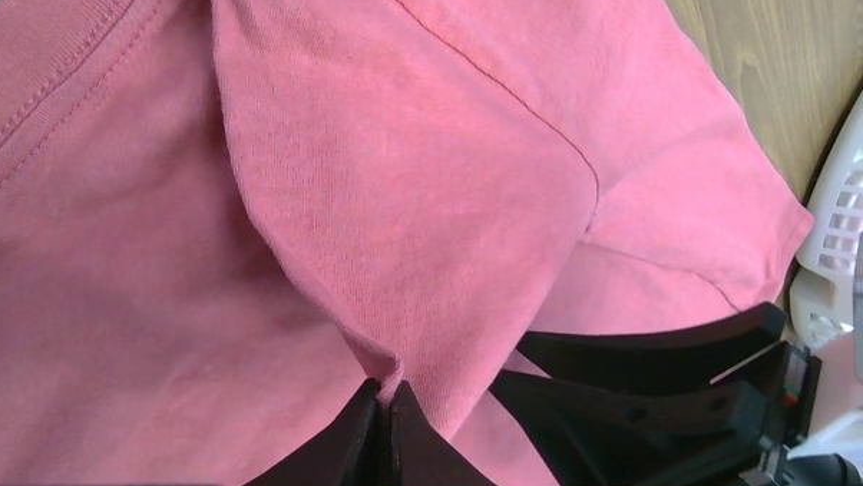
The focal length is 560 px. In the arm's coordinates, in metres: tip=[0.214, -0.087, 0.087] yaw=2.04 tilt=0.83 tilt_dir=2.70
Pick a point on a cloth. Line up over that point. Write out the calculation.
Cloth: at (240, 194)
Spot straight below the gripper: (255, 314)
Error right in the image ≈ -0.002 m
Error up in the image ≈ 0.044 m
Image right, in the arm's axes = (cos(yaw), sin(yaw)) = (cos(2.04), sin(2.04)) = (-0.452, 0.892)
Image up, in the arm's axes = (-sin(yaw), cos(yaw)) = (-0.892, -0.452)
Move = error right × image right + error up × image up = -0.002 × (-0.452, 0.892) + 0.044 × (-0.892, -0.452) = (-0.038, -0.022) m
New position = tip + move = (0.214, -0.087) + (-0.038, -0.022) = (0.176, -0.109) m
Distance to move = √((-0.038)² + (-0.022)²) = 0.044 m
Lined up before moving (within 0.02 m)? 0.044 ≥ 0.02, so no
